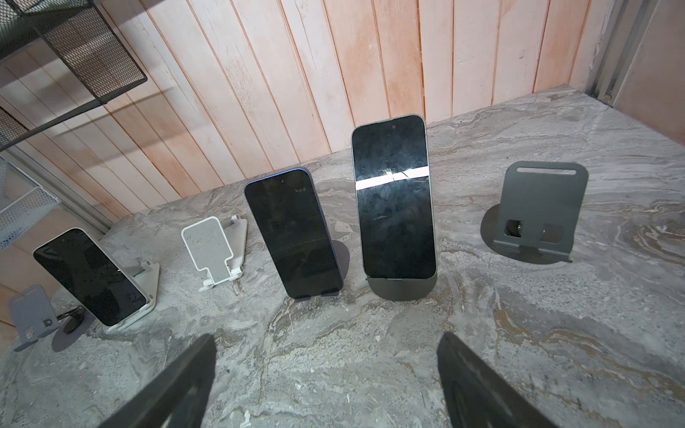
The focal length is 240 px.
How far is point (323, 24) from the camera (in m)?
0.399
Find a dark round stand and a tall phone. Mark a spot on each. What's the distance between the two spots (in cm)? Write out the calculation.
Dark round stand: pixel (529, 254), depth ≈ 25.7 cm
Tall phone: pixel (389, 143), depth ≈ 23.2 cm
Gap across the image ≈ 19.0 cm
Depth gap = 25.7 − 23.2 = 2.5 cm
Total distance = √(gap across the image² + depth gap²) = √(19.0² + 2.5²) = 19.2 cm
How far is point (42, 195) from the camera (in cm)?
51.7
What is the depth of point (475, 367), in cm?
7.2
